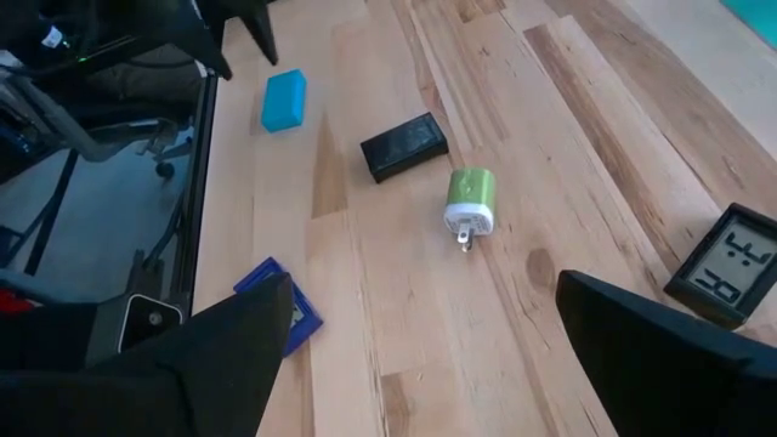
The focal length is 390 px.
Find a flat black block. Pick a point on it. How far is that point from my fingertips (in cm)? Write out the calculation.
Where the fingertips would meet: pixel (434, 285), depth ≈ 10.9 cm
Flat black block: pixel (404, 145), depth ≈ 30.2 cm
Ahead = object depth - fingertip depth = 30.2 - 10.9 = 19.3 cm
Right of the fingertips ≈ -0.4 cm
Down from the fingertips ≈ -7.5 cm
Total distance = √(ahead² + right² + down²) = √(19.3² + (-0.4)² + (-7.5)²) = 20.7 cm
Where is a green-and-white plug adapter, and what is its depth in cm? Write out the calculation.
Pixel: (469, 199)
Opposite edges: (469, 168), (469, 249)
Span in pixels = 249 - 168 = 81 px
Physical span ≈ 5.3 cm
Depth = focal length × physical span / span in pixels = 390 × 5.3 / 81 = 25.5 cm
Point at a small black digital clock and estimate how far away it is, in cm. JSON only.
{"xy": [722, 267], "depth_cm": 20.5}
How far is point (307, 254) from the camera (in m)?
0.29
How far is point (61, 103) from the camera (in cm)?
103.9
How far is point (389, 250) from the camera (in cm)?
27.8
